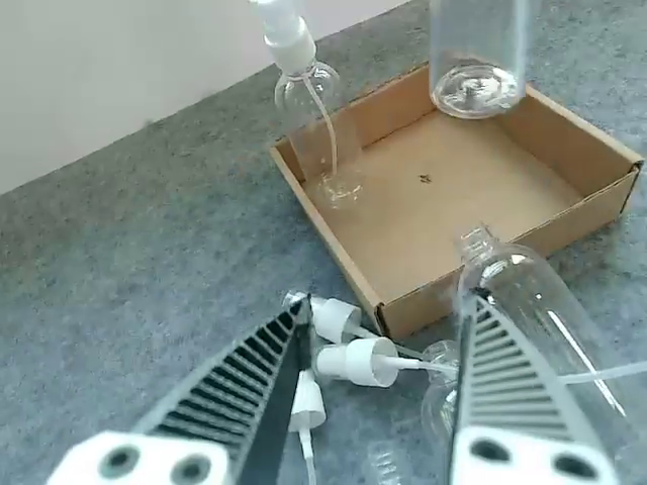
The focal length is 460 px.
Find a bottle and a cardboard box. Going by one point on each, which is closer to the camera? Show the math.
Bottle: pixel (308, 93), depth ~ 24.9 cm
Cardboard box: pixel (533, 172), depth ~ 28.7 cm
Depths: 24.9 < 28.7
Closer: bottle
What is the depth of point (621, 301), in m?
0.226
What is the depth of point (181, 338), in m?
0.284
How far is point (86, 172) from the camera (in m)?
0.431
